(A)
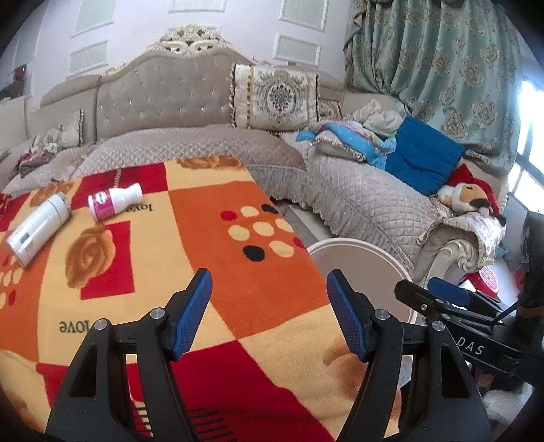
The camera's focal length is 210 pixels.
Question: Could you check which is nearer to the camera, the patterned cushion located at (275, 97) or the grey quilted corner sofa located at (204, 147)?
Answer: grey quilted corner sofa

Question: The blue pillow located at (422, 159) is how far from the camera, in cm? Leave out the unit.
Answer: 87.9

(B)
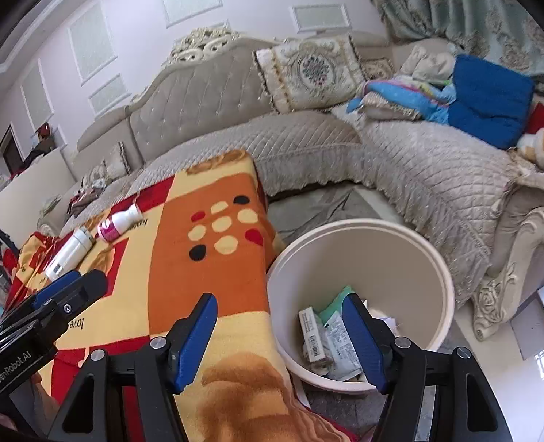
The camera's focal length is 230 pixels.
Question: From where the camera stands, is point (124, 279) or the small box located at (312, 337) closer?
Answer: point (124, 279)

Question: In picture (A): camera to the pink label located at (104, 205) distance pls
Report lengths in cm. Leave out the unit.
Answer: 28.1

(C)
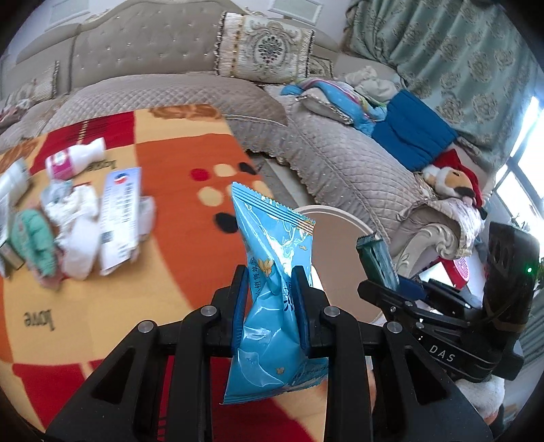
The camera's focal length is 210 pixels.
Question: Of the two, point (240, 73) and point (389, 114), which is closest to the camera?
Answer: point (389, 114)

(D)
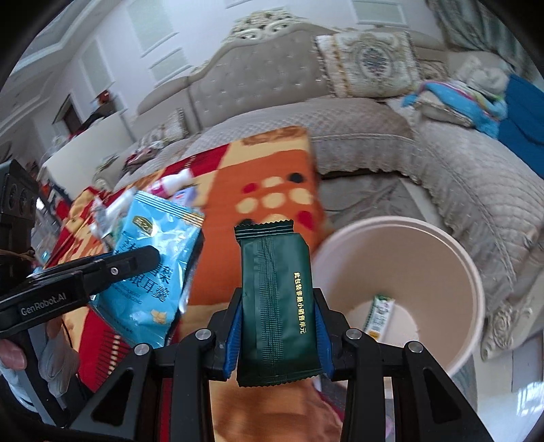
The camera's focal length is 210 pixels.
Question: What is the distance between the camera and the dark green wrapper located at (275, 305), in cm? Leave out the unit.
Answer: 9.8

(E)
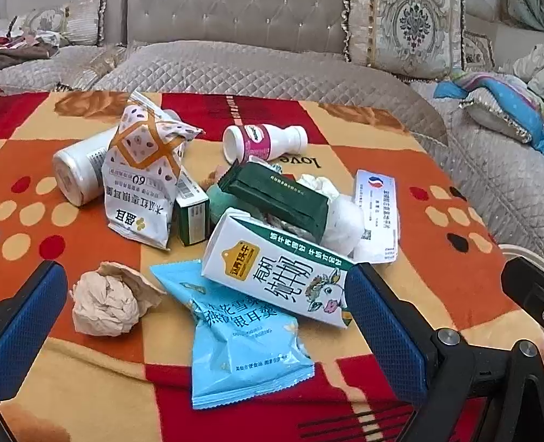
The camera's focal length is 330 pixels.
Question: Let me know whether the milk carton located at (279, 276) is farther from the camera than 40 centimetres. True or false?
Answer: false

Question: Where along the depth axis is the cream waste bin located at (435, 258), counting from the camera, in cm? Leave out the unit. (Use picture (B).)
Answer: 25.1

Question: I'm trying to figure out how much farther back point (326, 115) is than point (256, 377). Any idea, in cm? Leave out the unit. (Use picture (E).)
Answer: 39.2

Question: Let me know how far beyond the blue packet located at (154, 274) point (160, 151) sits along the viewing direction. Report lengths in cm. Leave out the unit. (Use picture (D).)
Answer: 125.4

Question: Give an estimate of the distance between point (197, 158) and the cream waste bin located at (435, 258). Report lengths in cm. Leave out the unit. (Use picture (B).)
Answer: 114.2

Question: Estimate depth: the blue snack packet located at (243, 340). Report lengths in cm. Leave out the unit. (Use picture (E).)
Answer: 20.5

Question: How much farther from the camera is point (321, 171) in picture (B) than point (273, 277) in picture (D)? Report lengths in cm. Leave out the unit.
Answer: 103.7

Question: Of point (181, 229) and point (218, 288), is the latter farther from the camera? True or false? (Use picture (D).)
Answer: true

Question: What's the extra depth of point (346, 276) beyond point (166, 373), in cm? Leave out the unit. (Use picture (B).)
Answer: 36.2

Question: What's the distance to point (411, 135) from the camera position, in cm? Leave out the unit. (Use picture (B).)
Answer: 68.4

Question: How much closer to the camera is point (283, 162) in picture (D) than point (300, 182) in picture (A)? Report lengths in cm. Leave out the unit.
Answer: 88.1

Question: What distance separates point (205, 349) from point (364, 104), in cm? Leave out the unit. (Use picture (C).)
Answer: 121.8

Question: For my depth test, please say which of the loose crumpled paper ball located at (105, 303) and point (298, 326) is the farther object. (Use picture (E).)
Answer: point (298, 326)

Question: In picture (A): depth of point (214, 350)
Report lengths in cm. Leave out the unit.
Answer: 17.4

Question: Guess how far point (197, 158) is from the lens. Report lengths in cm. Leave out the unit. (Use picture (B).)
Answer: 112.5

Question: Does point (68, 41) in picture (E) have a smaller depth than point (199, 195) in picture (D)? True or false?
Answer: false

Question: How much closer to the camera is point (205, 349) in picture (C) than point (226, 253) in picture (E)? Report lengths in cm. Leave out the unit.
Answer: 16.0

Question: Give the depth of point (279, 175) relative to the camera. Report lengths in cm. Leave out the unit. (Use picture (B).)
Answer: 113.4

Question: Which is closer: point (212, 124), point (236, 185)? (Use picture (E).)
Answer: point (236, 185)

